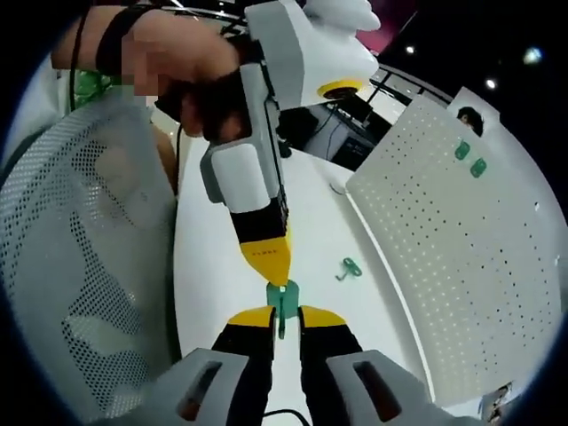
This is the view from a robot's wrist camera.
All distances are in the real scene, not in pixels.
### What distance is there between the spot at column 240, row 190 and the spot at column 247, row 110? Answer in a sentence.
My estimate is 3.4 centimeters.

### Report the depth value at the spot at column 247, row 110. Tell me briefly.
About 6.6 centimeters from the camera.

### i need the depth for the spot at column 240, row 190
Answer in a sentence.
That's 7.8 centimeters.

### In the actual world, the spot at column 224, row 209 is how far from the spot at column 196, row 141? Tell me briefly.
approx 20.5 centimeters

